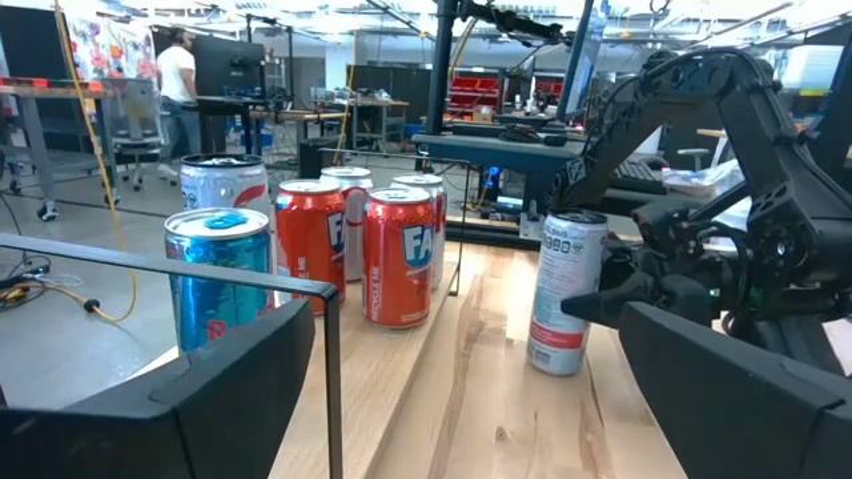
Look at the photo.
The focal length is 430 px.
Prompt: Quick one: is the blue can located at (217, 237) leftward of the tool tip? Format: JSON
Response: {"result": true}

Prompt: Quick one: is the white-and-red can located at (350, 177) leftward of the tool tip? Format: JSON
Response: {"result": true}

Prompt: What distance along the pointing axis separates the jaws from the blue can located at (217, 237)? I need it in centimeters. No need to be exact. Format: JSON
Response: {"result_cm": 11}

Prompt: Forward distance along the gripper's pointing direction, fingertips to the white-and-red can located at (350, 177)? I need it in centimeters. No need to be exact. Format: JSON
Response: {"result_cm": 35}

